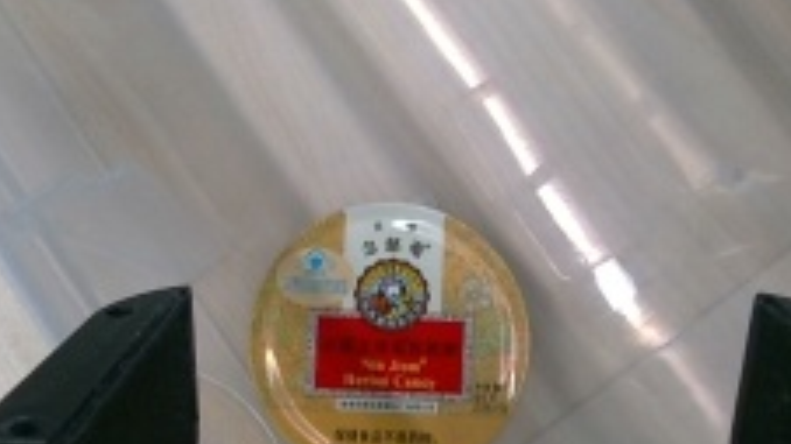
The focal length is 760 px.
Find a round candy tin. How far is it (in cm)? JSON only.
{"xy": [390, 319], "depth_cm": 18.9}
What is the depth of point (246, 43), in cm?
22.3
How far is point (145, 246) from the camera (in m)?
0.21
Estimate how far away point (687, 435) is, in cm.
21.7
